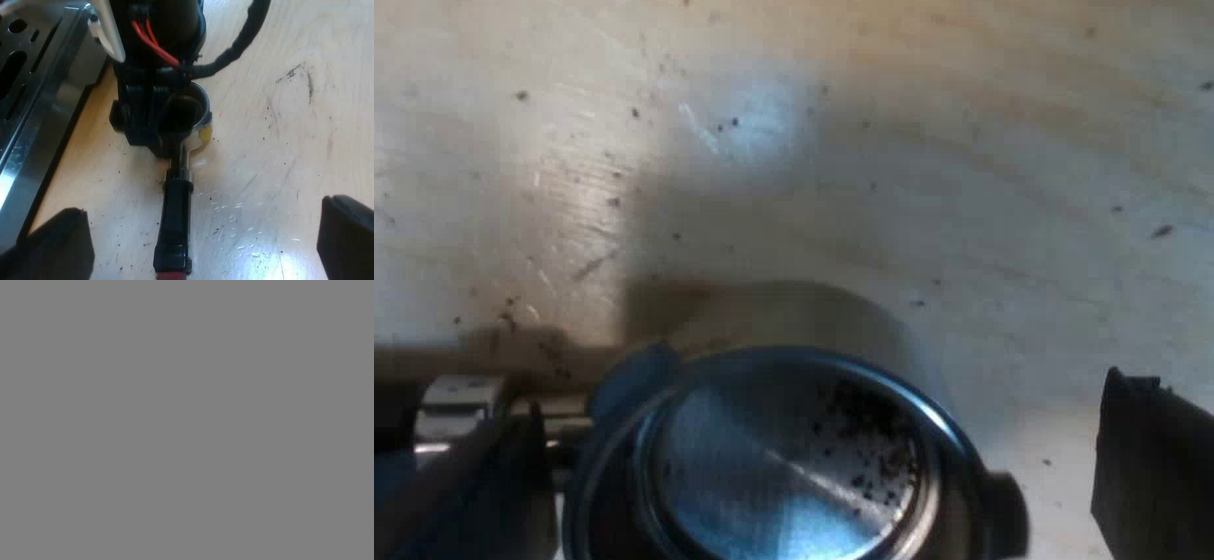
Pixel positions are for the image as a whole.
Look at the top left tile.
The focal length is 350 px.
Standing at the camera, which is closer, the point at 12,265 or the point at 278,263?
the point at 12,265

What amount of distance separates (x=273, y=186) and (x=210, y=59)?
15.1 cm

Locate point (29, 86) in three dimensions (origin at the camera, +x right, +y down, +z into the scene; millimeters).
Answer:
(-139, -54, 306)

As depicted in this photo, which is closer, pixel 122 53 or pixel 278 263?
pixel 122 53

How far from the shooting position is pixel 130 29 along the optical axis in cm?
19.9

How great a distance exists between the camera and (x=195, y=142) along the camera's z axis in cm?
31.1

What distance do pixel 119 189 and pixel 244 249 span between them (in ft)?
0.394

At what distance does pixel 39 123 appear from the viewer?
297 millimetres

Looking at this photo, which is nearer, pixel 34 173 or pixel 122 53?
pixel 122 53

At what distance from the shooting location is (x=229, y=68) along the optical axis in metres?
0.361

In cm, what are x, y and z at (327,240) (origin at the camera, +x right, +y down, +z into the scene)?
(4.3, 2.9, 11.4)

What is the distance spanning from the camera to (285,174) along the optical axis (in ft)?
1.005

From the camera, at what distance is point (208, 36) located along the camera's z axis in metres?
0.382

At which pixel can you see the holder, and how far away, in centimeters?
[185, 160], 31.0 centimeters

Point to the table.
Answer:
(280, 146)

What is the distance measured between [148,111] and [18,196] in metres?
0.134

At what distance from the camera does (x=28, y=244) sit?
0.092 metres

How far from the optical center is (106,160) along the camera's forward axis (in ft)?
1.085

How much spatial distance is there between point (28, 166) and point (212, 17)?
0.808 feet

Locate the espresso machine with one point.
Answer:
(35, 105)
